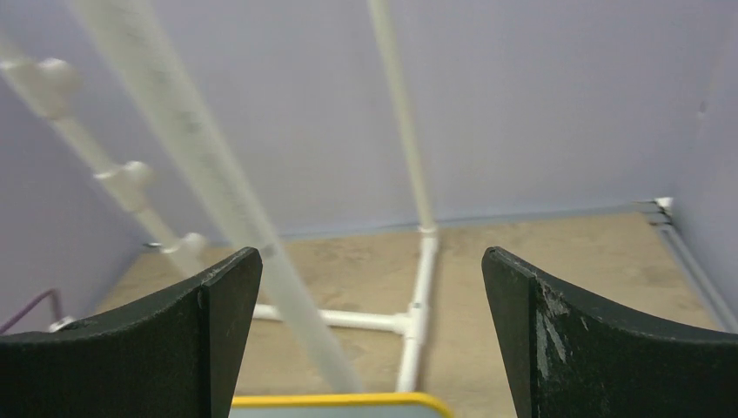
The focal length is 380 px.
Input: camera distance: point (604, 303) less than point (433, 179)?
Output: Yes
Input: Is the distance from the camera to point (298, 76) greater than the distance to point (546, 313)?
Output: Yes
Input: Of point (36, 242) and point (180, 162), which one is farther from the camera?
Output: Point (36, 242)
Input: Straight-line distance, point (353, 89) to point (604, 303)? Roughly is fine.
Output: 60 cm
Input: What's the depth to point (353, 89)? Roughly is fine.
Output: 64 cm
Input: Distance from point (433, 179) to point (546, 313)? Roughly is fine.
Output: 64 cm
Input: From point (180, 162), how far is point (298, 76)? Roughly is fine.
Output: 51 cm
